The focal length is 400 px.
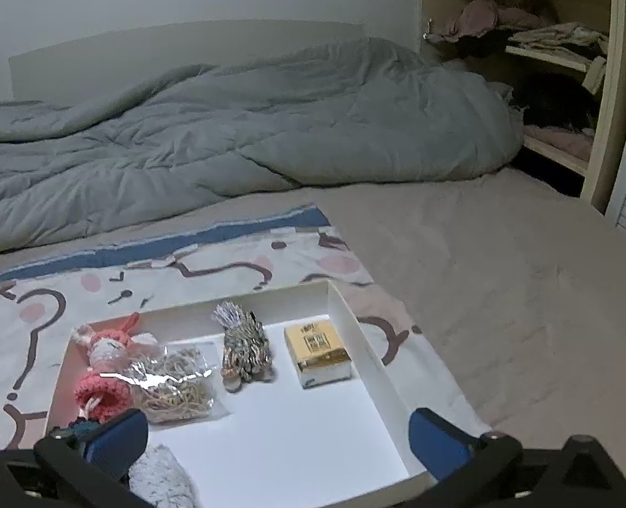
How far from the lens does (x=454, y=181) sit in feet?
3.103

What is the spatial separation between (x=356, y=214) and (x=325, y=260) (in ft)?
0.670

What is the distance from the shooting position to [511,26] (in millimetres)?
1055

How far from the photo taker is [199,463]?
12.23 inches

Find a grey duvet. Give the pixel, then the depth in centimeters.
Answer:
[175,141], 80.5 centimeters

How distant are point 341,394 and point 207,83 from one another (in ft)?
3.020

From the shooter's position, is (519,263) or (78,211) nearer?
(519,263)

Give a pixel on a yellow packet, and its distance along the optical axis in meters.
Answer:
[319, 353], 0.401 meters

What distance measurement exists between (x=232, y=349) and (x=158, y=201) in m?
0.466

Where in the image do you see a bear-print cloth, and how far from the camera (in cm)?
(1,324), 45.0 cm

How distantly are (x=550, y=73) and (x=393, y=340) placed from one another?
1224mm

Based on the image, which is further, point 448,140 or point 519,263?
point 448,140

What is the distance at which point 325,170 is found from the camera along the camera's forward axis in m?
0.867

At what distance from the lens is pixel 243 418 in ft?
1.171

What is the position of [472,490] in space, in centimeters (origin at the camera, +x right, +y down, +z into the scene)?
(3.1, 4.2, 6.1)

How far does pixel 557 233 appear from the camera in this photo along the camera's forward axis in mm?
728

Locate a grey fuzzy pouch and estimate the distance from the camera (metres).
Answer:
[164,484], 0.252 metres

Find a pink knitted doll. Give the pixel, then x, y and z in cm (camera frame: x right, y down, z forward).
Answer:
(104, 369), at (-20.5, 10.9, 34.7)

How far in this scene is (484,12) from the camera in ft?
3.520

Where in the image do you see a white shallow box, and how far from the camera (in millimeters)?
[361, 336], 400 millimeters

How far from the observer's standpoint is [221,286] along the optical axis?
54.6 centimetres

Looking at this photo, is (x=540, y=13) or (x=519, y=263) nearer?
(x=519, y=263)

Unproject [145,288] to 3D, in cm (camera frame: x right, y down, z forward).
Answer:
(-23.7, 4.5, 54.0)
